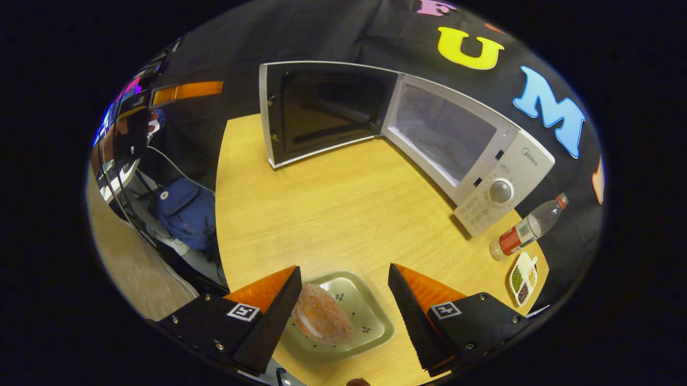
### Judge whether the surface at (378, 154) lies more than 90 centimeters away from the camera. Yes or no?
No

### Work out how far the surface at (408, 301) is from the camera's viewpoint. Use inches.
Its depth is about 3.5 inches.

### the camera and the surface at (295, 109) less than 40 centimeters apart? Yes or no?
Yes

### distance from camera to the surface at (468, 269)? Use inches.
It's about 9.5 inches away.

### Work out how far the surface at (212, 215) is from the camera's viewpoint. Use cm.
About 57.0 centimeters from the camera.

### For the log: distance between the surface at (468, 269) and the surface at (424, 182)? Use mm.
That's roughly 252 millimeters.

